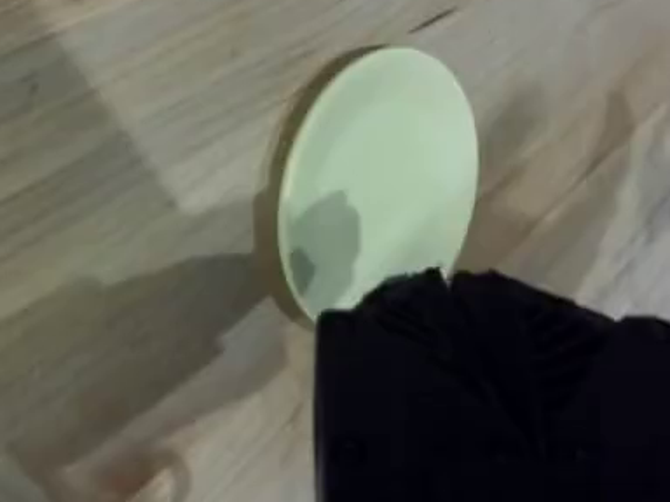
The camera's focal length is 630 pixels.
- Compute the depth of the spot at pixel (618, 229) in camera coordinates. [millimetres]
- Roughly 447 mm from the viewpoint.
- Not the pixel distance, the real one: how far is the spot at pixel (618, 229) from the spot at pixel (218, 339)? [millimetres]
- Estimated: 332 mm.
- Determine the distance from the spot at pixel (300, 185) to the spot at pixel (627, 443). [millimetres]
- I get 131 mm.
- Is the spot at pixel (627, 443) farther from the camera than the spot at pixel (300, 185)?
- no
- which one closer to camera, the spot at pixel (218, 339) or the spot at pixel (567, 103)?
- The spot at pixel (218, 339) is in front.
